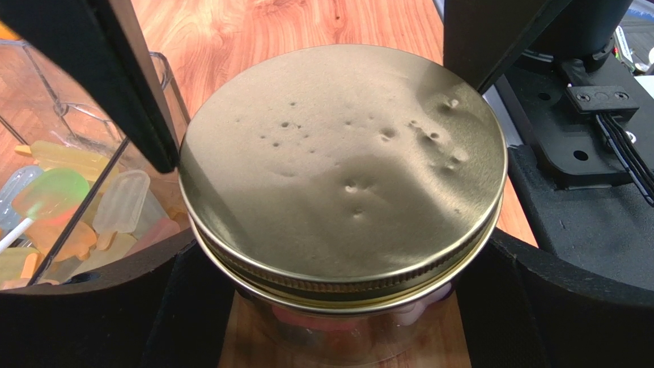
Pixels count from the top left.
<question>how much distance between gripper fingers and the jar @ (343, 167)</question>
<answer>66 mm</answer>
